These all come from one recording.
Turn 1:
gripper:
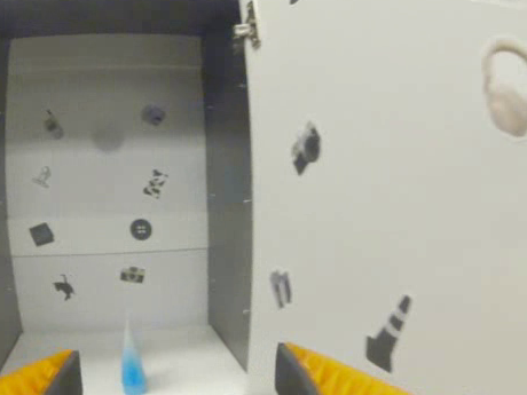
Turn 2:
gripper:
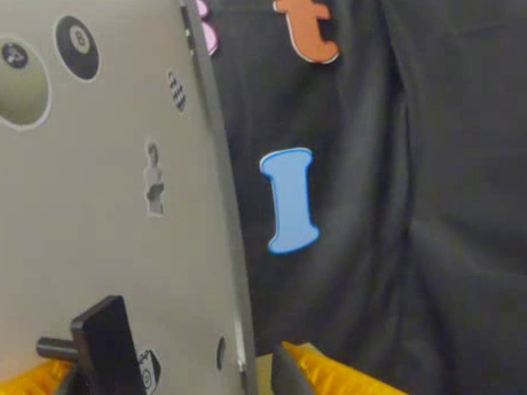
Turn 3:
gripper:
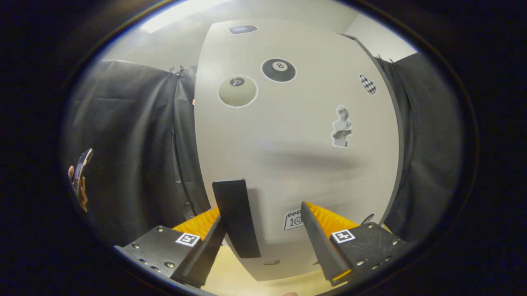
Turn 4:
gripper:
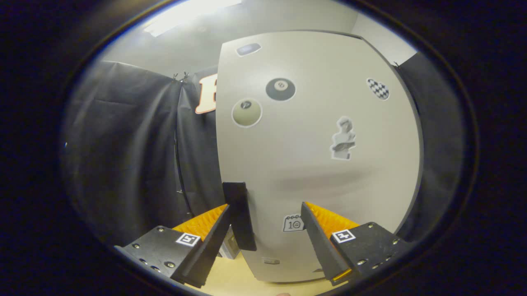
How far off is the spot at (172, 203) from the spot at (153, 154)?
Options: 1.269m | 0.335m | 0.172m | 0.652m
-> 0.335m
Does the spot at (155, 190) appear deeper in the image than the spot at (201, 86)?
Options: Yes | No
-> No
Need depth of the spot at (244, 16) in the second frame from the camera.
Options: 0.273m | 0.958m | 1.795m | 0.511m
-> 0.958m
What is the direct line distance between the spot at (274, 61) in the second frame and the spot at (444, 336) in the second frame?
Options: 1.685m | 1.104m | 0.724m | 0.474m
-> 1.104m
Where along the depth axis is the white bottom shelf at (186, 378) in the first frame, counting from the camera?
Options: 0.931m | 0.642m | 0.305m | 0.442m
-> 0.442m
